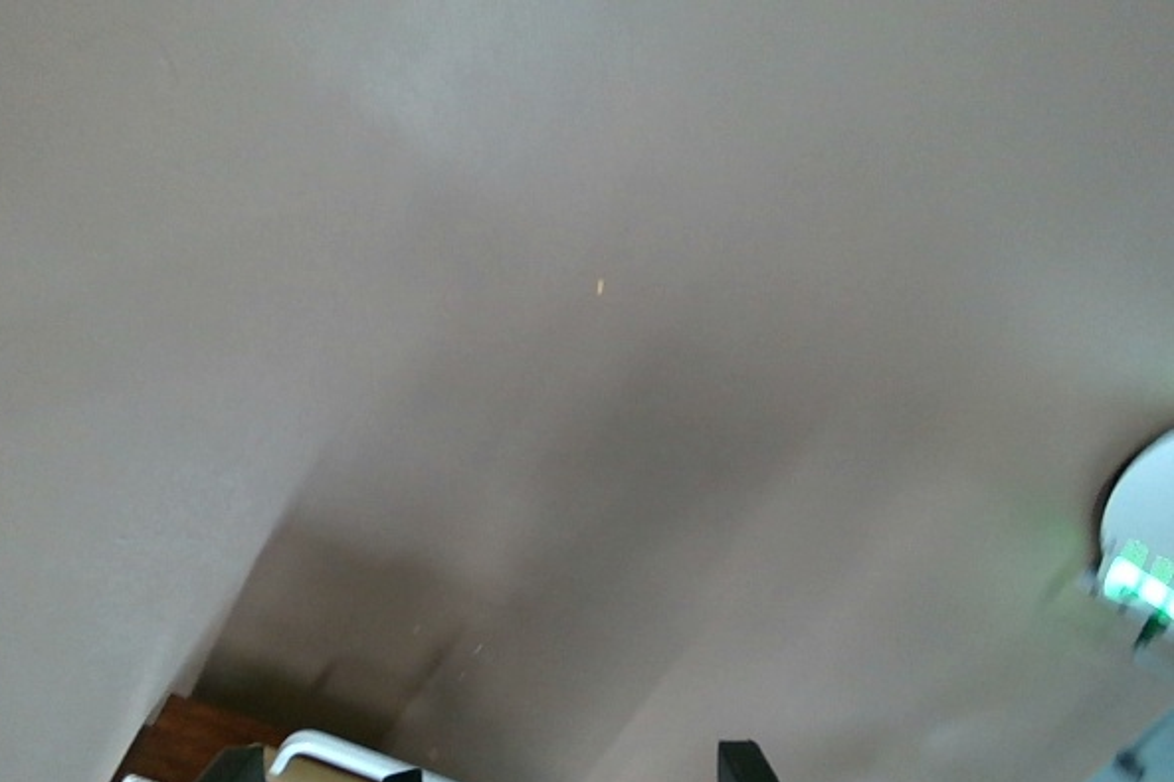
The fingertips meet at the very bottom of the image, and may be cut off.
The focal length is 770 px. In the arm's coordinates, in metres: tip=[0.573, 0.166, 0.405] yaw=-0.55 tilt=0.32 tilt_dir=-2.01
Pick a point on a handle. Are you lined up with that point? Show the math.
Handle: at (323, 747)
Going straight down, the gripper lands at: (500, 320)
Offset right in the image ~ -0.123 m
Offset up in the image ~ -0.243 m
Image right, in the arm's axes = (cos(yaw), sin(yaw)) = (cos(-0.55), sin(-0.55)) = (0.853, -0.523)
Image up, in the arm's axes = (-sin(yaw), cos(yaw)) = (0.523, 0.853)
Move = offset right * image right + offset up * image up = -0.123 * (0.853, -0.523) + (-0.243) * (0.523, 0.853) = (-0.232, -0.143) m
Target = tip + move = (0.573, 0.166) + (-0.232, -0.143) = (0.341, 0.023) m
Distance to move = sqrt((-0.232)**2 + (-0.143)**2) = 0.273 m
Lined up (within 0.02 m)? 0.273 >= 0.02, so no
